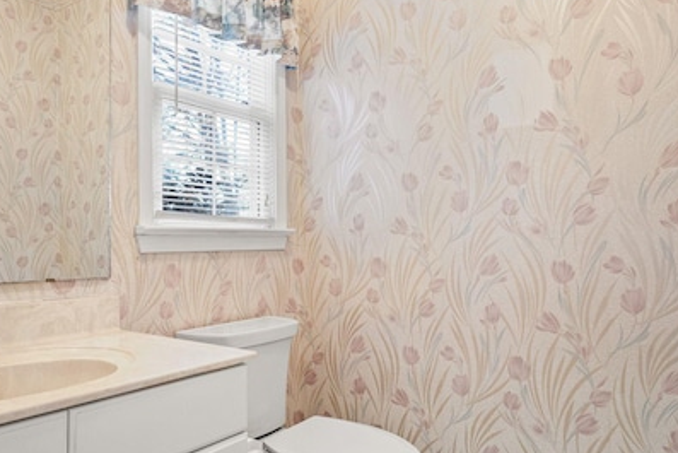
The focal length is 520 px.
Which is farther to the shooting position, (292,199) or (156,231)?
(292,199)

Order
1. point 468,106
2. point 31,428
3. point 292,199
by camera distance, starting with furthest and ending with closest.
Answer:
1. point 292,199
2. point 468,106
3. point 31,428

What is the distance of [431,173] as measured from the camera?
1945mm

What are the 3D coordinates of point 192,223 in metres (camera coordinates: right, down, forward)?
(-0.51, -0.01, 1.80)

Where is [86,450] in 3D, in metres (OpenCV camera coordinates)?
(-0.46, 0.40, 0.92)

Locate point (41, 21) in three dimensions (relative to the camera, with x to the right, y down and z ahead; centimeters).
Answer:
(-82, -56, 141)

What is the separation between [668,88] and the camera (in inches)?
61.7

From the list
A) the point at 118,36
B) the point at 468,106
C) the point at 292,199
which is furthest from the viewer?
the point at 292,199

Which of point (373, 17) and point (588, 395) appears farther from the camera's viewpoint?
point (373, 17)

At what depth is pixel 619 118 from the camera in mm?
1633

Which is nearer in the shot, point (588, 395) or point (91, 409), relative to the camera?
point (91, 409)

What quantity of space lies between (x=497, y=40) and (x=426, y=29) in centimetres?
28

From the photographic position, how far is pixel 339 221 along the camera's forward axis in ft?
7.09

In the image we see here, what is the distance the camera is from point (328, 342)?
219cm

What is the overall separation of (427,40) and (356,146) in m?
0.48

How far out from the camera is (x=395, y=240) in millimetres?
2025

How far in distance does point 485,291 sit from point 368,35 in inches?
43.1

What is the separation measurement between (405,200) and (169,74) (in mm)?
956

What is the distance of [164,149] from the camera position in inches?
67.3

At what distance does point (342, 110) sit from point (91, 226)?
1100mm

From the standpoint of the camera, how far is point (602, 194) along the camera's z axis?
1652 millimetres

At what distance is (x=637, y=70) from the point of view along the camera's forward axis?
5.27 feet

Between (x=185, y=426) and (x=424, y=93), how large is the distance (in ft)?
4.65
